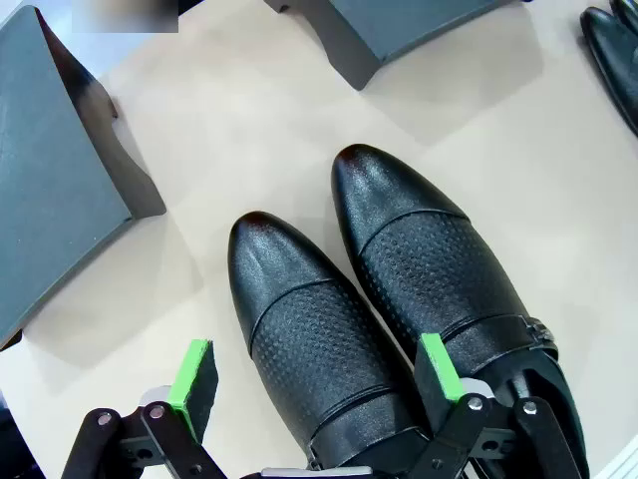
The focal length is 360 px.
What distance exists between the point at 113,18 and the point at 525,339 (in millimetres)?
468

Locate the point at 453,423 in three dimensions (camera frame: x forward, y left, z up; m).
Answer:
(0.083, -0.036, -0.047)

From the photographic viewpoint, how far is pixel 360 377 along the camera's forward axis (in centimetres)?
17.4

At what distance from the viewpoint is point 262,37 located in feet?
0.936

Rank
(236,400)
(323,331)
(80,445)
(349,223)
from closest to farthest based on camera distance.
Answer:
(80,445), (323,331), (349,223), (236,400)

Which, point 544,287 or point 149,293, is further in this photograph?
point 149,293

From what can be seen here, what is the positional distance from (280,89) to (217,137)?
0.211 feet

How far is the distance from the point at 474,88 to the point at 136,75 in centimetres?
30.9

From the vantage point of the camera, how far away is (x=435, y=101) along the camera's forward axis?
0.861 feet

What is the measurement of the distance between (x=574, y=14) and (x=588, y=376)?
1.194 ft

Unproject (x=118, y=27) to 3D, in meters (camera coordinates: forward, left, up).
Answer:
(0.302, 0.220, 0.238)

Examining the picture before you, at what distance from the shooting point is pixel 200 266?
0.262 metres

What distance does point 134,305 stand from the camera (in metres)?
0.263

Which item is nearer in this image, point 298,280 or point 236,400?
point 298,280

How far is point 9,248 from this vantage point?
8.09 inches

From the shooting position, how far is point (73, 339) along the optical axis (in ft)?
0.868

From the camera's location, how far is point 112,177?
0.693 ft

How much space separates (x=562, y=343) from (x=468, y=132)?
0.182 meters

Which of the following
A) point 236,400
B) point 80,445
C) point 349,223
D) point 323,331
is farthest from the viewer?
point 236,400

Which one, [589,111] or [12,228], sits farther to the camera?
[589,111]

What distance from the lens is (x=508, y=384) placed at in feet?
0.461

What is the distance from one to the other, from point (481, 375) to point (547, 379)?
3.9cm

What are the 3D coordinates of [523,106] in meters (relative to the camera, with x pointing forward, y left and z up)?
(0.255, -0.173, 0.117)
